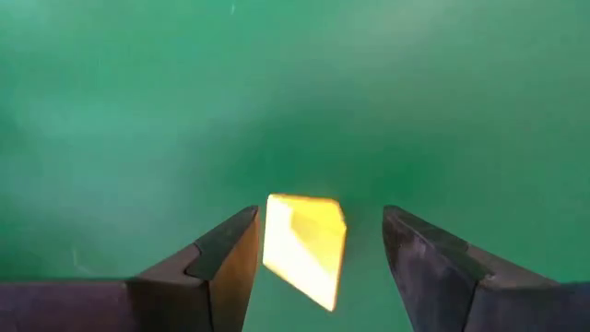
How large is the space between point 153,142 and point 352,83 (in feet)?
0.261

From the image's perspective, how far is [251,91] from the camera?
0.111 m

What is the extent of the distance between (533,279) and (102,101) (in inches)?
5.52

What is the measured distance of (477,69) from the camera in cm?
10.8

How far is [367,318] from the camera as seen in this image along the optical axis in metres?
0.133

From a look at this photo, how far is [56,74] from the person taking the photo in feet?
0.362

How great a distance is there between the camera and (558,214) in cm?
12.1

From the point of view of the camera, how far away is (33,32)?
0.352 ft

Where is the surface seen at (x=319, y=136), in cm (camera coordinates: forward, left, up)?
(11.5, -0.9, 1.2)

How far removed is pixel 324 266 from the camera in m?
0.106

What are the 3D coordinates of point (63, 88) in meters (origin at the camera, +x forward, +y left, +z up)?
(0.112, 0.088, 0.030)

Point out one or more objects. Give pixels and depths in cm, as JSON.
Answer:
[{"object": "yellow block", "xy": [304, 246], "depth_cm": 10.7}]

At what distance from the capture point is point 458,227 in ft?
0.402
